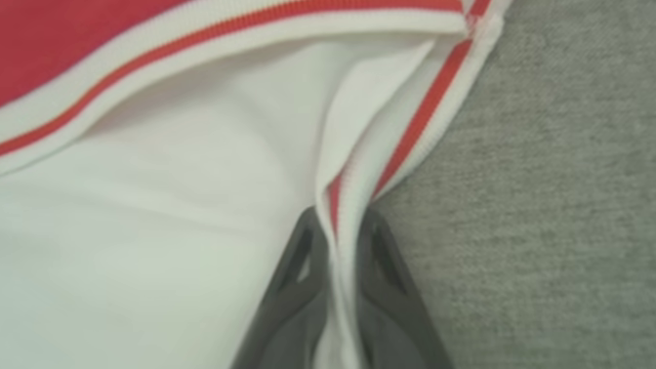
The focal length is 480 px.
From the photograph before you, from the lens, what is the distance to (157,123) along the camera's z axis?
0.346ft

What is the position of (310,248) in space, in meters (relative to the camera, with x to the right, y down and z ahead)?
(-0.003, 0.012, 0.087)

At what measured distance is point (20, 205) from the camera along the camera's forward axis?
10.6 centimetres

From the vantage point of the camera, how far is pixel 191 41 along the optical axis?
9.8 centimetres

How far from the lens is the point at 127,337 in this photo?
0.094m

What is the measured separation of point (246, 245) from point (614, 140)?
0.074m

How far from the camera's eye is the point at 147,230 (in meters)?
0.100

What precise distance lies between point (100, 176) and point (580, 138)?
10.0 centimetres

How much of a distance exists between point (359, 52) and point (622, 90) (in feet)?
0.174

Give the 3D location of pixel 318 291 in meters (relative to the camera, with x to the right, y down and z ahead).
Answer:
(-0.001, 0.017, 0.079)

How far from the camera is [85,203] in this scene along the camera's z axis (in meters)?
0.104

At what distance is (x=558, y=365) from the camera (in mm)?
80

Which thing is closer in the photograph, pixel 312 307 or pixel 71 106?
pixel 312 307

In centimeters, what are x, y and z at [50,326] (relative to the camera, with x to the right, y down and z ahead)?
(-5.7, 2.9, 9.8)

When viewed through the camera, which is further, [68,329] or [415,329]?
[68,329]

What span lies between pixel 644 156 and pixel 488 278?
38 millimetres

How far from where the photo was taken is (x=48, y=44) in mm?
118

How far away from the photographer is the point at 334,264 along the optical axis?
0.282 feet

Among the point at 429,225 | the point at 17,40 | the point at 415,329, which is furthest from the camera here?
the point at 17,40

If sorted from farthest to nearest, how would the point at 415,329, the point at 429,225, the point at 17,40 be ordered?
the point at 17,40 → the point at 429,225 → the point at 415,329

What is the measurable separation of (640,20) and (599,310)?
0.063 m

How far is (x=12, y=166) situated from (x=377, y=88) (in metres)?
0.084

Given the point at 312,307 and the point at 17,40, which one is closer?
the point at 312,307
